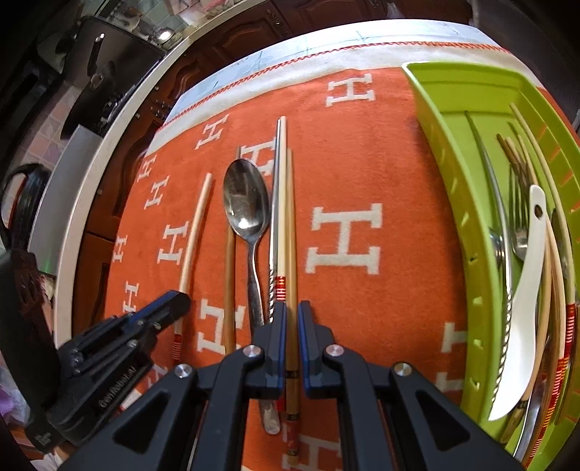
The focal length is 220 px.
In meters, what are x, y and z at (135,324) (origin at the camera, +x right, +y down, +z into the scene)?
(-0.106, 0.051, 0.117)

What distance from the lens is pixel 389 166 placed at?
0.436 ft

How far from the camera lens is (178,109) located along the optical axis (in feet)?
1.18

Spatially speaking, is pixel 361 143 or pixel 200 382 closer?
pixel 200 382

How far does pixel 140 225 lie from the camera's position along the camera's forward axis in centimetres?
26.4

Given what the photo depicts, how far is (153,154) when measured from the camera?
324mm

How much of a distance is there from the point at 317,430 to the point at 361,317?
81 millimetres

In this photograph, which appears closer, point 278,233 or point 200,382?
point 200,382

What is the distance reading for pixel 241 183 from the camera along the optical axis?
0.513 feet

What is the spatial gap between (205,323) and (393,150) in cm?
19.4

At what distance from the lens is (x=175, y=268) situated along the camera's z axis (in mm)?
198

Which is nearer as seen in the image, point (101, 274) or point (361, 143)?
point (361, 143)

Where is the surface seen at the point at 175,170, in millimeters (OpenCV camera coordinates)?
(-154, -105, 255)

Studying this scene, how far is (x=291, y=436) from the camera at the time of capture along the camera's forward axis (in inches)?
4.33

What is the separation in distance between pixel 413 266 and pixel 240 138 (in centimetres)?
20.0

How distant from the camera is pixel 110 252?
373 millimetres

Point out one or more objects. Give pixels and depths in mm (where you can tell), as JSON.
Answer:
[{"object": "white spoon", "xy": [522, 308]}, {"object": "golden chopstick", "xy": [290, 217], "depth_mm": 152}, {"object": "green tray", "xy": [469, 210], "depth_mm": 74}]

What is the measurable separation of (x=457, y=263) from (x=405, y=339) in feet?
0.17
